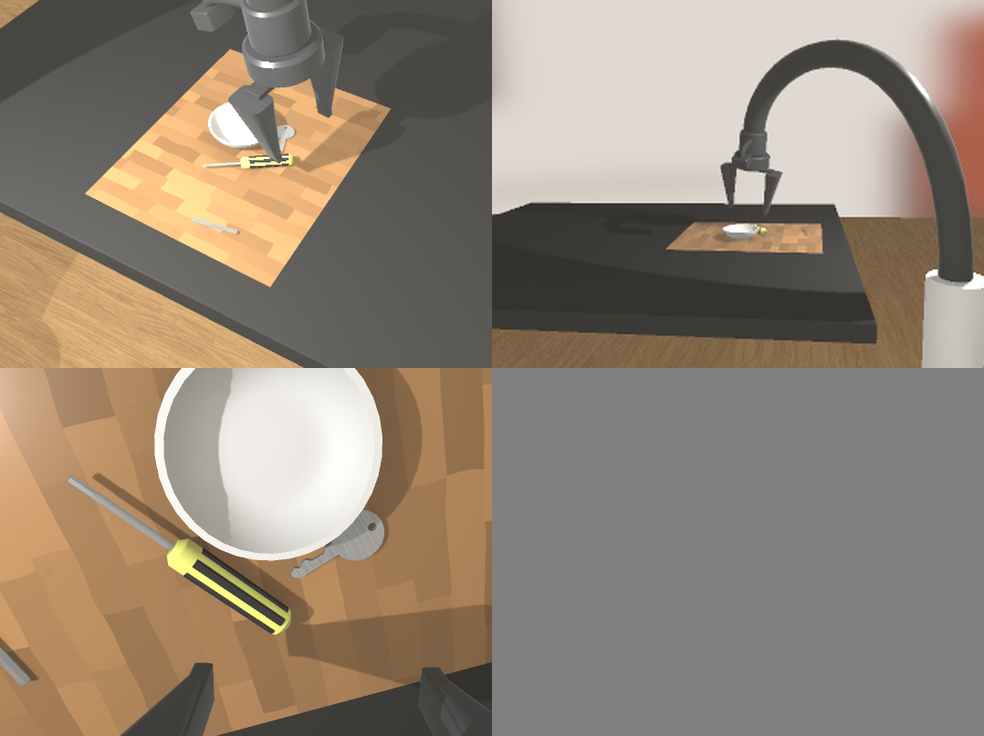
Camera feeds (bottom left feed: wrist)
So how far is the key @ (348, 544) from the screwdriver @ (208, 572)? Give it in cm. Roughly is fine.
About 6 centimetres, straight-line.

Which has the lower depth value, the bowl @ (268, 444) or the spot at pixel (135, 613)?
The bowl @ (268, 444) is closer.

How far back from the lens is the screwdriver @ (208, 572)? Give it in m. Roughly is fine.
Close to 0.16 metres.

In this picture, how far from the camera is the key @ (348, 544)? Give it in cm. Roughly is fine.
About 17 centimetres from the camera.

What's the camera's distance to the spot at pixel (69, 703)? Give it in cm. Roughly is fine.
Roughly 21 centimetres.

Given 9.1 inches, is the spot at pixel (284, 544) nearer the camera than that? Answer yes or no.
yes

